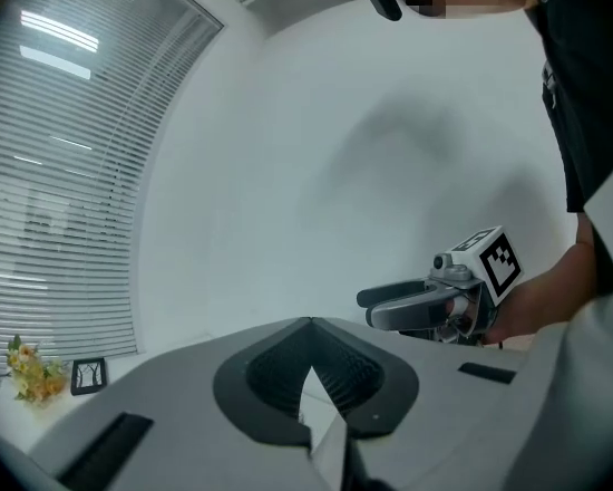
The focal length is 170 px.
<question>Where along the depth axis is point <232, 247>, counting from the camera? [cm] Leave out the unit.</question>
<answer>62.9</answer>
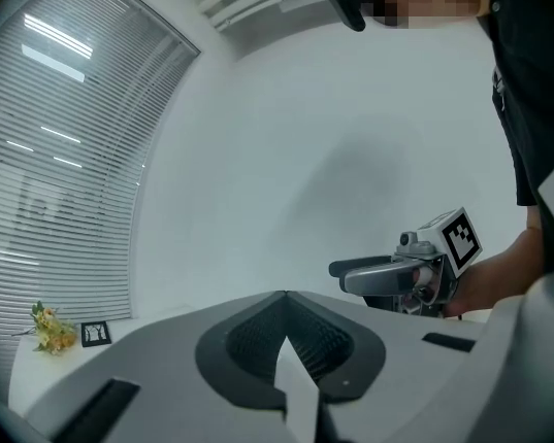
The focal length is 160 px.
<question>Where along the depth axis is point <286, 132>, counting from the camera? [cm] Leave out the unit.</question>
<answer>61.9</answer>
